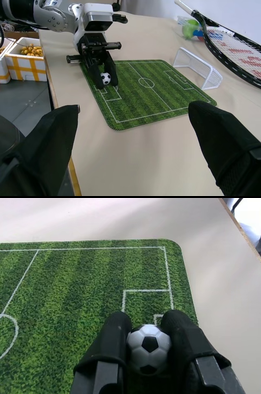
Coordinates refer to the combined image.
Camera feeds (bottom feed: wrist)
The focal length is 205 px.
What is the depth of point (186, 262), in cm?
15.1
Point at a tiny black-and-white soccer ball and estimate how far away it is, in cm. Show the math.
Pixel: (148, 348)
Opposite edges: (149, 324), (149, 375)
Size in the image = 375 - 324 = 51 px
Real size: about 2.0 cm
Distance from the camera = focal length * real size / size in the image = 205 * 2.0 / 51 = 8.0 cm
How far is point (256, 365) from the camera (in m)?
0.099
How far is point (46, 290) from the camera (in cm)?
14.0
